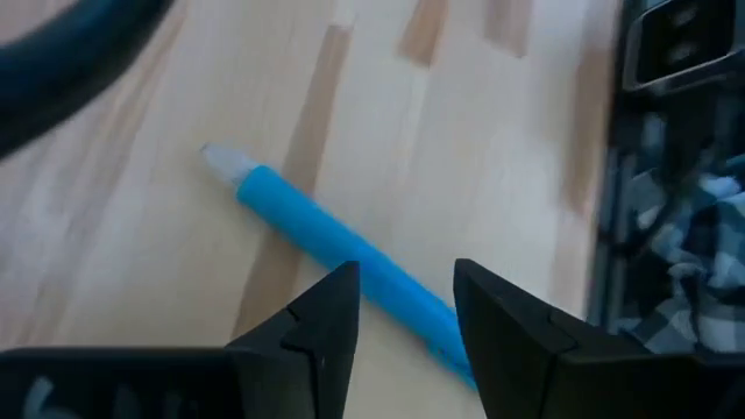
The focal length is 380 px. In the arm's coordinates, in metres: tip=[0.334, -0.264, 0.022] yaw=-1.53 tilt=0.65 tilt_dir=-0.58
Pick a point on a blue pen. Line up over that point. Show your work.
Blue pen: pixel (326, 233)
Going straight down, the gripper lands at: (384, 279)
Gap right in the picture ≈ -0.019 m
Gap up in the picture ≈ 0.015 m
Picture right, in the arm's axes = (cos(yaw), sin(yaw)) = (cos(-1.53), sin(-1.53)) = (0.041, -0.999)
Picture up, in the arm's axes = (-sin(yaw), cos(yaw)) = (0.999, 0.041)
Move = gap right * picture right + gap up * picture up = -0.019 * (0.041, -0.999) + 0.015 * (0.999, 0.041) = (0.014, 0.020) m
Target = tip + move = (0.334, -0.264) + (0.014, 0.020) = (0.348, -0.244) m
Length of the move = sqrt(0.014^2 + 0.020^2) = 0.024 m
Lined up to begin with (within 0.02 m)? 0.024 >= 0.02, so no
